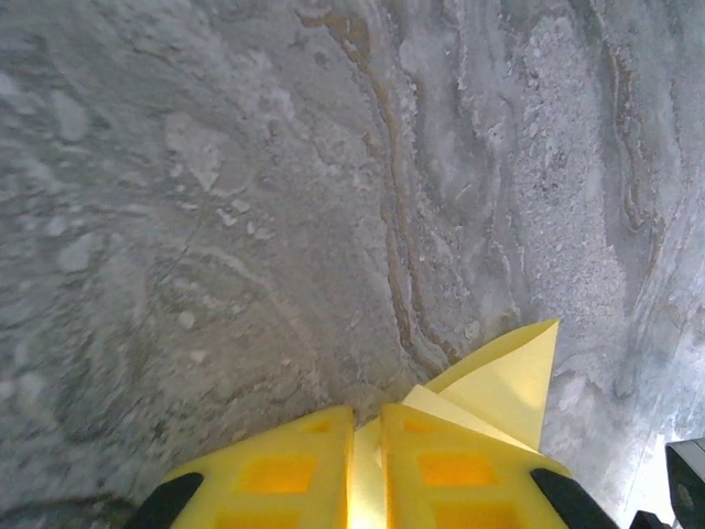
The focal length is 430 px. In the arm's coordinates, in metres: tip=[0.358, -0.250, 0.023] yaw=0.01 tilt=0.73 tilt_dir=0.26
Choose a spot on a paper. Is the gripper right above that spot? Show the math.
Paper: at (507, 380)
Going straight down, the gripper lands at: (346, 415)
Error right in the picture ≈ 0.060 m
Error up in the picture ≈ -0.013 m, after correcting for the viewing angle (in raw pixels, the point is above the landing spot)
Picture right, in the arm's axes = (cos(yaw), sin(yaw)) = (cos(0.01), sin(0.01)) = (1.000, 0.010)
Picture up, in the arm's axes = (-sin(yaw), cos(yaw)) = (-0.010, 1.000)
Move = error right × picture right + error up × picture up = 0.060 × (1.000, 0.010) + (-0.013) × (-0.010, 1.000) = (0.060, -0.012) m
New position = tip + move = (0.358, -0.250) + (0.060, -0.012) = (0.418, -0.262) m
Length of the move = √(0.060² + (-0.012)²) = 0.061 m
Lined up (within 0.02 m)? 0.061 ≥ 0.02, so no
